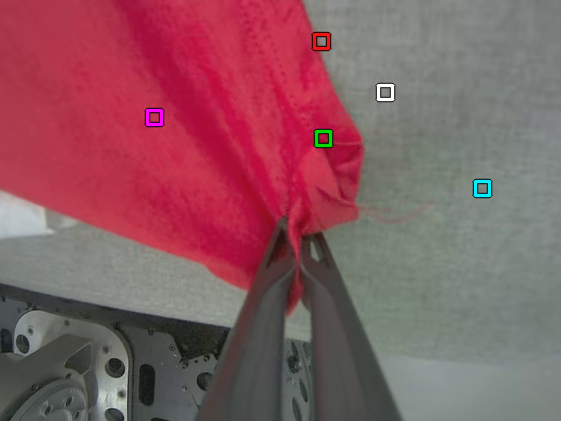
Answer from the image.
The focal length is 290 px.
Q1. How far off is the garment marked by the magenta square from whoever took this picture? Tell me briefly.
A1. Around 11.2 cm.

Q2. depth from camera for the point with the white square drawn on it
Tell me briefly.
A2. Looks like 9.5 cm.

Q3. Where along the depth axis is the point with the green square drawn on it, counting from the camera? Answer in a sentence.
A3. The camera is 9.9 cm from the point with the green square drawn on it.

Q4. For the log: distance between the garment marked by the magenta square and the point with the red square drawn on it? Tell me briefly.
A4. ~6.9 cm

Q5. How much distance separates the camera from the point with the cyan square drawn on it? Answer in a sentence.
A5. The camera is 10.1 cm from the point with the cyan square drawn on it.

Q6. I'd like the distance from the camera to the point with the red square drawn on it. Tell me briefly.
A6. 9.4 cm.

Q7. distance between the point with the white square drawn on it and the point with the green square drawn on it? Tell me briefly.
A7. Straight line: 2.7 cm.

